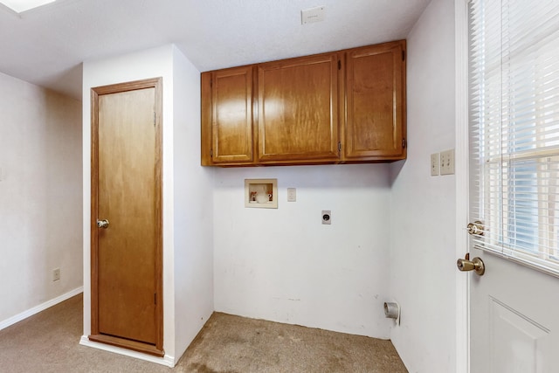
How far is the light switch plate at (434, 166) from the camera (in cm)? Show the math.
Opposite edges: (434, 153), (435, 176)
Actual size ~ 12.6 cm
Apparent size = sqrt((435 - 434)**2 + (176 - 153)**2) = 23 px
Focal length ~ 200 px
Distance = focal length * actual size / apparent size = 200 * 12.6 / 23 = 109.6 cm
